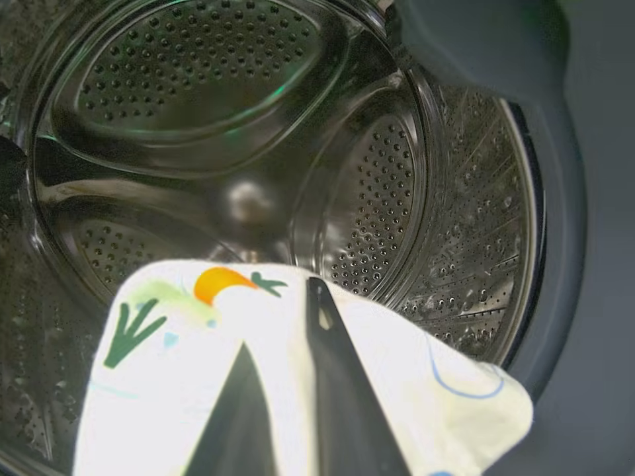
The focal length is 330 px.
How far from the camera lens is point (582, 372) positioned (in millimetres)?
137

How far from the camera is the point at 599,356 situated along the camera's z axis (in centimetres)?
12.9

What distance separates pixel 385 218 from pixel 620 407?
1.139 feet

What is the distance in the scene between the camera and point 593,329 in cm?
13.0

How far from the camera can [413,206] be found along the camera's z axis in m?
0.453

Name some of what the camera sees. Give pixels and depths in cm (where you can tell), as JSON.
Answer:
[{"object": "drum", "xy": [181, 100]}, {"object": "grey seal", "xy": [632, 265], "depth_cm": 10.9}]

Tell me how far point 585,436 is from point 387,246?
1.128 feet

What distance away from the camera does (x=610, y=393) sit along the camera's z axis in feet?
0.410

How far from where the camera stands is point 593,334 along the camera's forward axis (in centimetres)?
13.1

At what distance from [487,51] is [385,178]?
346mm

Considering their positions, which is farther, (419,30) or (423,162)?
(423,162)

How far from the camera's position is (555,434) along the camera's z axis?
14.5cm

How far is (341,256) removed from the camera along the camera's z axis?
46.5cm

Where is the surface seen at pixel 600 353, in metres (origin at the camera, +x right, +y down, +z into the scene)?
(0.110, 0.045, 0.128)

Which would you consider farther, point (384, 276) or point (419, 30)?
point (384, 276)

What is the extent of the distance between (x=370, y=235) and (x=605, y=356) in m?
0.340

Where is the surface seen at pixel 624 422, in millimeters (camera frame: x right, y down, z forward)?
(112, 68, 119)
